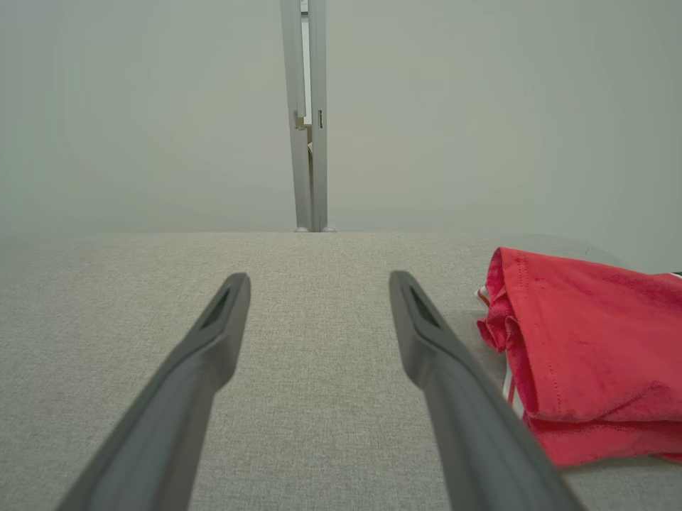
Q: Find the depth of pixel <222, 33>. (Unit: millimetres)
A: Roughly 646 mm from the viewpoint.
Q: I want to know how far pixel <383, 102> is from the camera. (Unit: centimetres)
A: It's 71.3 cm away.
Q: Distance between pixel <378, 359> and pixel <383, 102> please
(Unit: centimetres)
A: I'd say 57.3 cm.
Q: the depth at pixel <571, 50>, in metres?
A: 0.658 m or so.
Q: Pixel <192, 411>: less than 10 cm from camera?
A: yes
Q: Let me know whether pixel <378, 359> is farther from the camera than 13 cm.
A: yes
